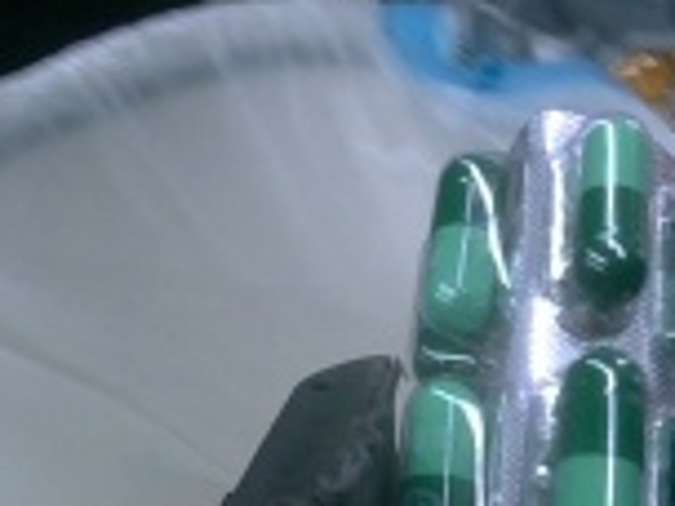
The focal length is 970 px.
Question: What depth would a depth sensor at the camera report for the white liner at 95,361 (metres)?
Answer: roughly 0.329 m

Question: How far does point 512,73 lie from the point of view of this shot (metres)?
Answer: roughly 0.265 m

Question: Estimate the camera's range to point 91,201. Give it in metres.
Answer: roughly 0.314 m

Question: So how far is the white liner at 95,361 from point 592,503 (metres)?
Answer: roughly 0.267 m

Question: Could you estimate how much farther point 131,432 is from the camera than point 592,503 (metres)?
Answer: roughly 0.261 m

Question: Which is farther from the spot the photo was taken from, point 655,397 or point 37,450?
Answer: point 37,450

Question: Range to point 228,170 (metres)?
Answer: roughly 0.331 m

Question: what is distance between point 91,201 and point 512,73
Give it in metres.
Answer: roughly 0.135 m

